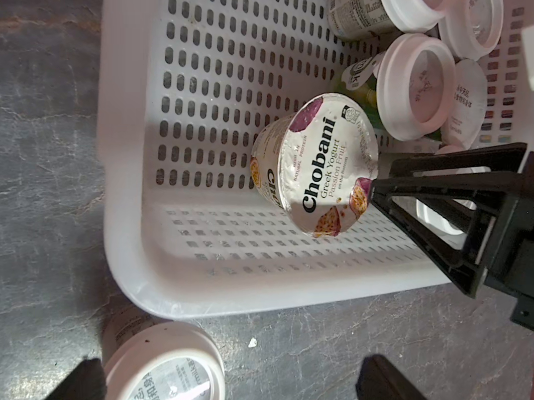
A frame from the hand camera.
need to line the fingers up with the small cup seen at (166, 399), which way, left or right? Left.
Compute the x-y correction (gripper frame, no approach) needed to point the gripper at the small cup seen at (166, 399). Left by 3.7 cm, down by 9.8 cm.
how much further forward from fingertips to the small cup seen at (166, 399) 5.5 cm.
